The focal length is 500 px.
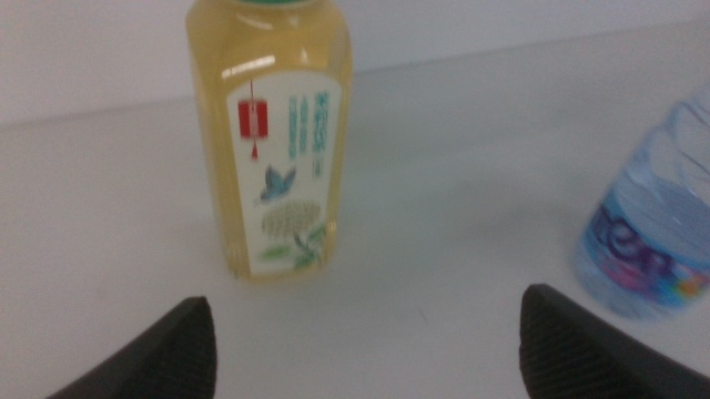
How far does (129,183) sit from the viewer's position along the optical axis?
1.049ft

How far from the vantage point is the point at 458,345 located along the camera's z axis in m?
0.262

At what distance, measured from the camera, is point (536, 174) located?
0.372 metres

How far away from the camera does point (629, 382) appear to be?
76mm

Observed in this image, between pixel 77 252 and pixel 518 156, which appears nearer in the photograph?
pixel 77 252

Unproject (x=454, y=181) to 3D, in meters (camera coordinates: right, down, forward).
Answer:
(0.071, -0.013, 0.356)

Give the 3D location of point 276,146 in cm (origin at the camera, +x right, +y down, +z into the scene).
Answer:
(-3.1, -2.1, 20.3)

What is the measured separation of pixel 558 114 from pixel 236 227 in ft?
1.032

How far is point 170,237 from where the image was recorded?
29.4cm

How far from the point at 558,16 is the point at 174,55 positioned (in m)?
0.334

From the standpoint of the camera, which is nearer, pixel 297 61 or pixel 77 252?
pixel 297 61

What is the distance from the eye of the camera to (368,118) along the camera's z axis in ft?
1.299

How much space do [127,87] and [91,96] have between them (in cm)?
2.3

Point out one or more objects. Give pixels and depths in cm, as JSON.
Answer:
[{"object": "yellow tea bottle", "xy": [272, 132], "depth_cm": 19.7}]

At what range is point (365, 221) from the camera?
1.048ft

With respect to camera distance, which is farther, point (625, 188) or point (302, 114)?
point (625, 188)

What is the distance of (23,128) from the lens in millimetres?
334

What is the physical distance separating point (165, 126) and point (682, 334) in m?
0.352
